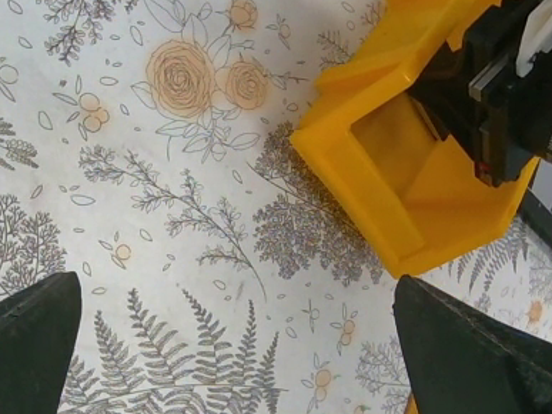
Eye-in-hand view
The 3D distance between the spot at column 228, row 211 and the spot at column 471, row 214 comes to 15.1 cm.
Seen from the camera, the spot at column 471, row 214 lies at a depth of 34.7 cm.
The spot at column 334, row 309 sits deeper in the scene than the spot at column 223, row 43, by 5.2 cm.
